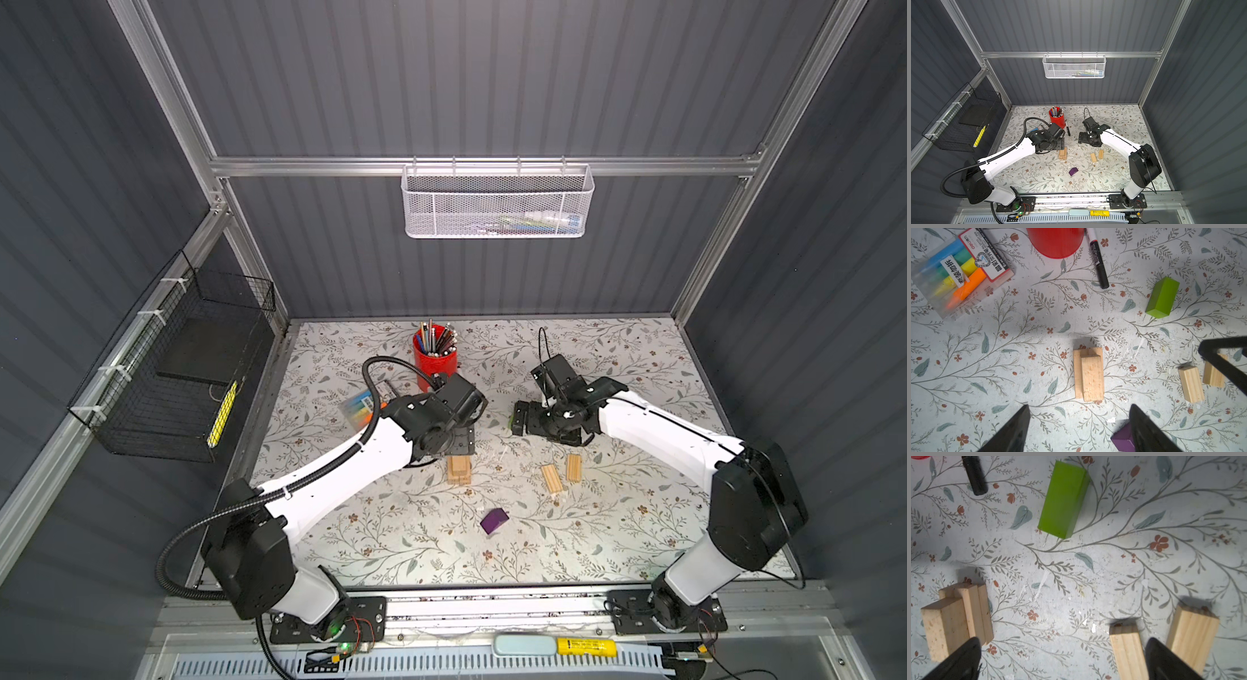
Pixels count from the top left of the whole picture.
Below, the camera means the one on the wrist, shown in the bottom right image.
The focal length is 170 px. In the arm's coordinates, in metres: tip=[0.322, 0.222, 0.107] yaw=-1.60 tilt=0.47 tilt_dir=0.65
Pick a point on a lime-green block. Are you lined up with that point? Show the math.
Lime-green block: at (1063, 500)
Spot straight below the gripper: (1087, 590)
Offset right in the picture ≈ -0.019 m
Offset up in the picture ≈ 0.088 m
Picture right, in the arm's axes = (cos(yaw), sin(yaw)) = (cos(-1.60), sin(-1.60)) = (-0.029, -1.000)
Picture up, in the arm's axes = (-sin(yaw), cos(yaw)) = (1.000, -0.029)
Move = offset right × picture right + offset up × picture up = -0.019 × (-0.029, -1.000) + 0.088 × (1.000, -0.029) = (0.089, 0.016) m
Goal = tip + move = (0.322, 0.222) + (0.089, 0.016) = (0.411, 0.238) m
Distance to move = √(0.089² + 0.016²) = 0.090 m
Lined up (within 0.02 m)? 0.090 ≥ 0.02, so no
